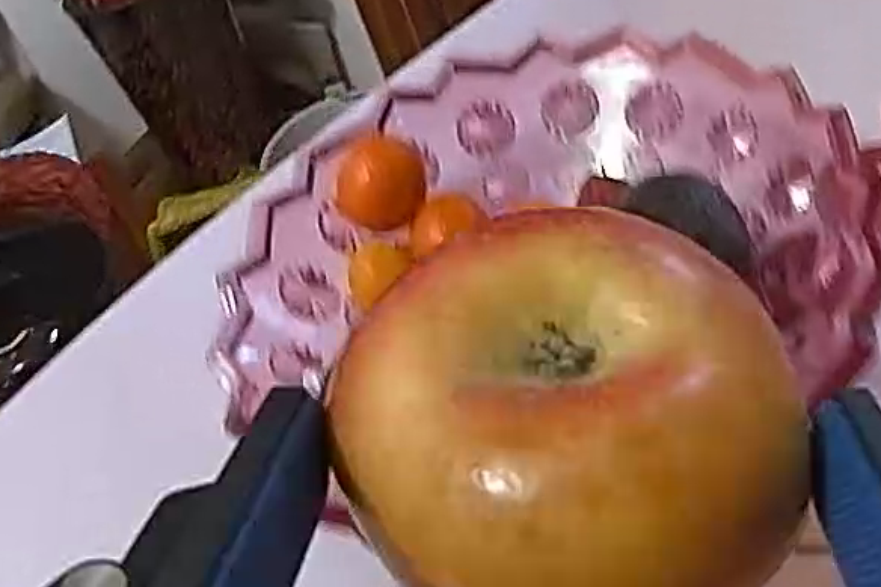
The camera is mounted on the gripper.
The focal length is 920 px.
Sliding the apple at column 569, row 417 over to the small orange at column 377, row 186 would move it in the image in this vertical direction: up.
In the photo, the small orange at column 377, row 186 appears, relative to the apple, more to the left.
Relative to the small orange at column 377, row 186, the apple in camera depth is closer.
